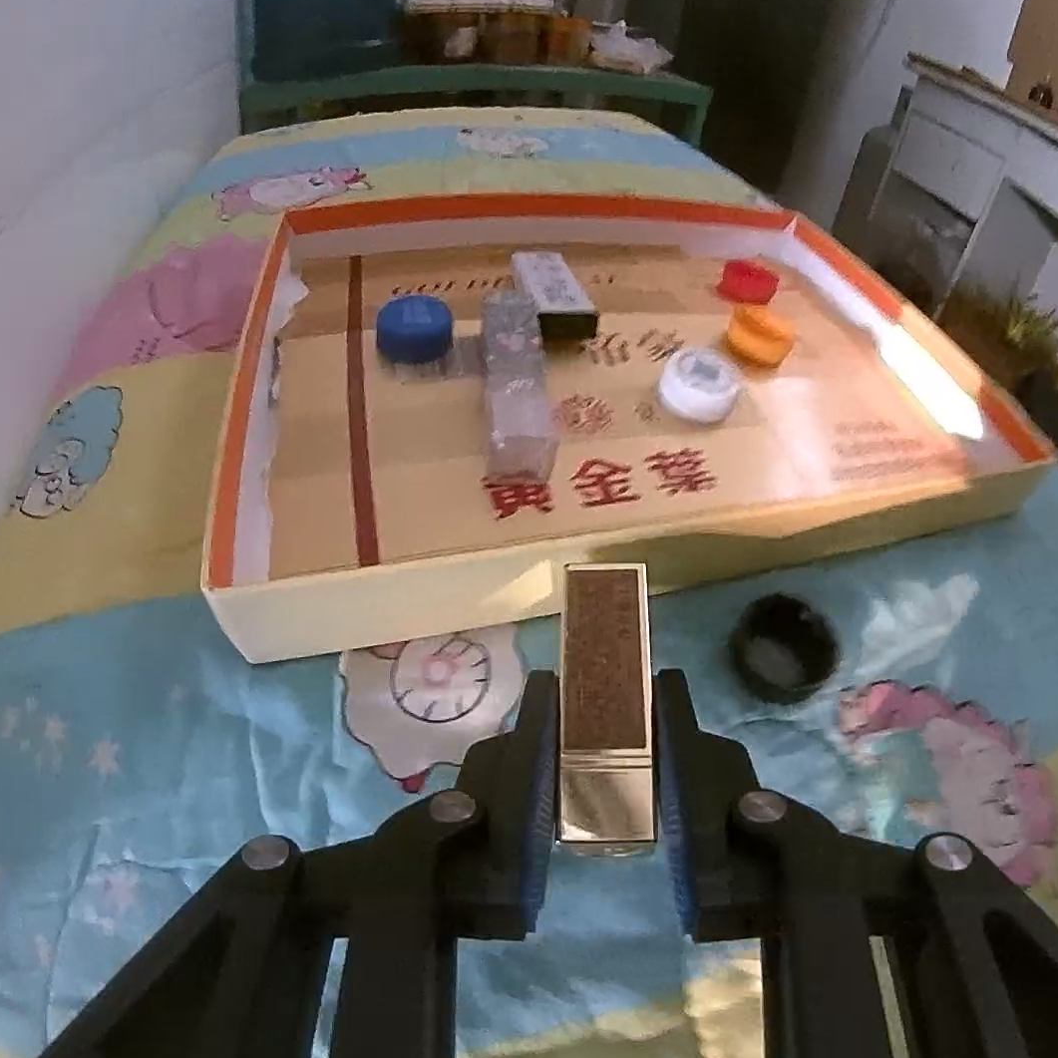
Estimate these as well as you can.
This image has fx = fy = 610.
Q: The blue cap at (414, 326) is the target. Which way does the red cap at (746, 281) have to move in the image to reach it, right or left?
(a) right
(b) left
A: (b) left
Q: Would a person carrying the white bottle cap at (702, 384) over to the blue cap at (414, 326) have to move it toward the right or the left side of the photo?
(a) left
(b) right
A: (a) left
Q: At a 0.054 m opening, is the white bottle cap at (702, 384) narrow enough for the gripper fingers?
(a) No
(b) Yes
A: (b) Yes
